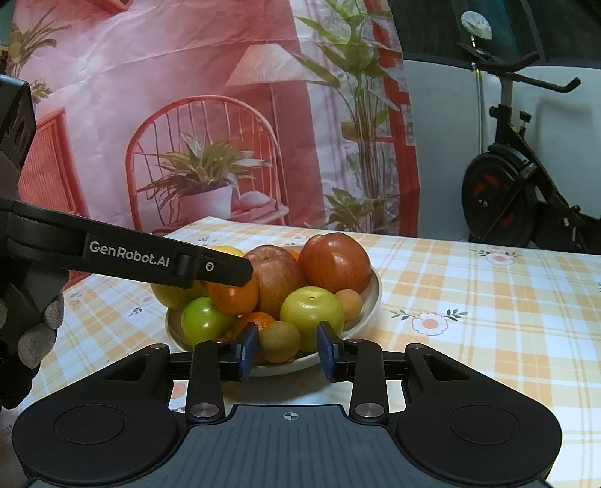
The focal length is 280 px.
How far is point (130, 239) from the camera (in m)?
0.093
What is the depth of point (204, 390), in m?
0.066
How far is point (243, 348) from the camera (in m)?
0.103
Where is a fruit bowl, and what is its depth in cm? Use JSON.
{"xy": [372, 295], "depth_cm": 22.7}
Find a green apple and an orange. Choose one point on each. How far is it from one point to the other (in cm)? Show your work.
Green apple: pixel (203, 321), depth ≈ 19.9 cm
Orange: pixel (234, 300), depth ≈ 18.8 cm
Offset in the image plane ≈ 3.2 cm
Depth offset = 19.9 − 18.8 = 1.1 cm
Straight-line distance = √(offset in the image plane² + depth offset²) = √(3.2² + 1.1²) = 3.4 cm
